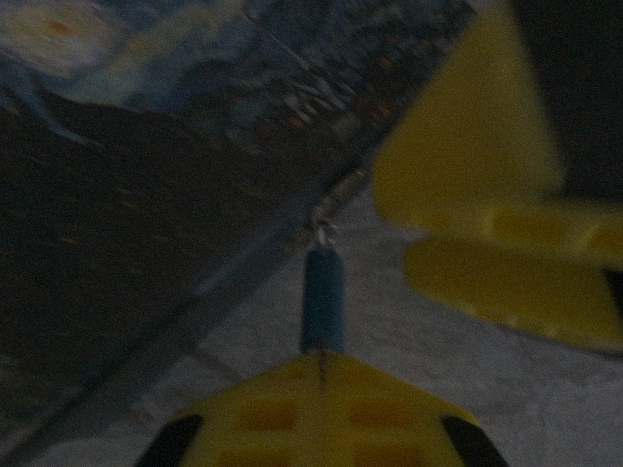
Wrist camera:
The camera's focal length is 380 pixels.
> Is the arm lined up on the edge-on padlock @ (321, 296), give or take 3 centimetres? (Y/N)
Y
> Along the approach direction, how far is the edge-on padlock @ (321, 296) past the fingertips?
approx. 1.5 centimetres
